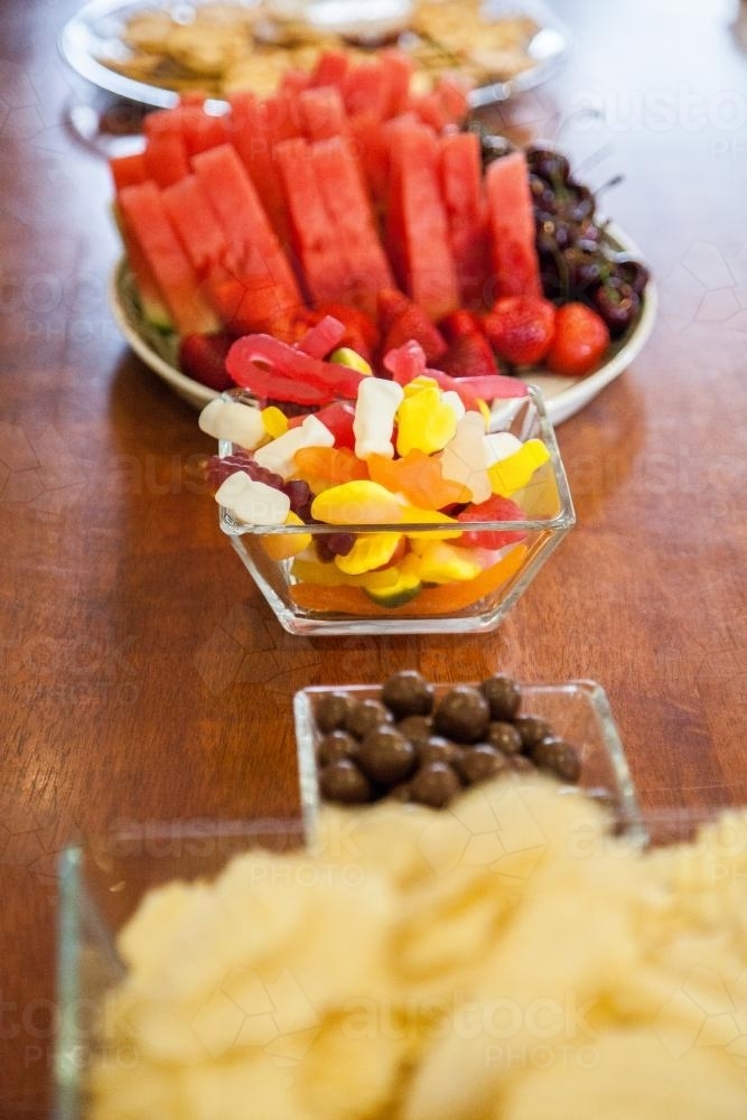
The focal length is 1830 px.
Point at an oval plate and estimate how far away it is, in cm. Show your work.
Position in the image: (548, 382)
Edges: (122, 333), (637, 351)
Span in the image = sqrt((637 - 122)**2 + (351 - 333)**2) = 515 px
Real span ~ 24.2 cm
Depth = focal length * real span / span in the image = 1830 * 24.2 / 515 = 86.0 cm
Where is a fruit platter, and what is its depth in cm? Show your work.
Position in the image: (371, 238)
Edges: (115, 197), (653, 287)
Span in the image = sqrt((653 - 115)**2 + (287 - 197)**2) = 545 px
Real span ~ 26.2 cm
Depth = focal length * real span / span in the image = 1830 * 26.2 / 545 = 88.0 cm
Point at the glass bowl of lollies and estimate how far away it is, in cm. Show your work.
Position in the image: (389, 505)
Edges: (217, 498), (570, 509)
Span in the image = sqrt((570 - 217)**2 + (509 - 498)**2) = 353 px
Real span ~ 13.8 cm
Depth = focal length * real span / span in the image = 1830 * 13.8 / 353 = 71.5 cm
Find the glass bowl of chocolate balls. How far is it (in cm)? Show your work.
Position in the image: (458, 740)
Edges: (297, 740), (623, 747)
Span in the image = sqrt((623 - 297)**2 + (747 - 740)**2) = 326 px
Real span ~ 11.5 cm
Depth = focal length * real span / span in the image = 1830 * 11.5 / 326 = 64.6 cm
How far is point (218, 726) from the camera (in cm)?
71.1
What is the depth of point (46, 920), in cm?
64.4
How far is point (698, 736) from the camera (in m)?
0.715
